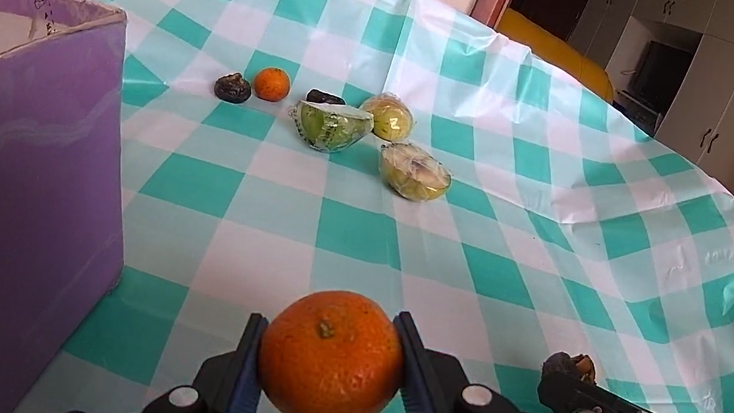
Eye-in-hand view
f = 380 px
I'd like the real length of the green packet at x=328, y=128, please. Answer in inches.
The estimated length of the green packet at x=328, y=128 is 2.5 in.
Determine whether the green packet at x=328, y=128 is narrower than 3 in. Yes or no?
Yes.
Checking: how far is the green packet at x=328, y=128 from my camera right now (inches)?
The green packet at x=328, y=128 has a depth from the camera of 12.0 in.
Tell me the distance between the camera and the dark fruit at x=232, y=89. Answer in inches.
The camera sees the dark fruit at x=232, y=89 at a depth of 13.7 in.
